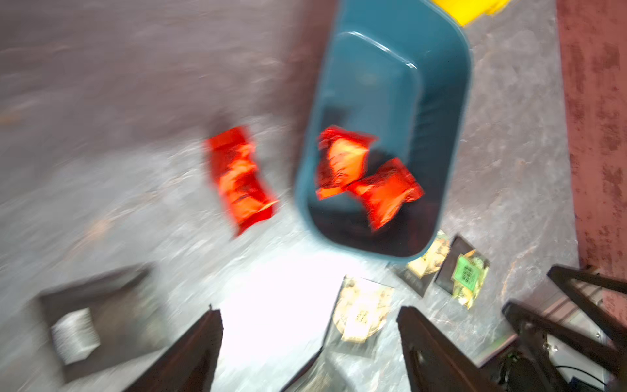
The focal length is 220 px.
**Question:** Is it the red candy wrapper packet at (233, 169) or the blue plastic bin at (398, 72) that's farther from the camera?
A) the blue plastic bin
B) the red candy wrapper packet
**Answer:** A

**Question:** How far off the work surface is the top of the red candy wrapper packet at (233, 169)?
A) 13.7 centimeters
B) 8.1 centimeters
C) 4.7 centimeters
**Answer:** C

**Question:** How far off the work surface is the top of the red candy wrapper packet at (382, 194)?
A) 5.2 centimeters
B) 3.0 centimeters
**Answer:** A

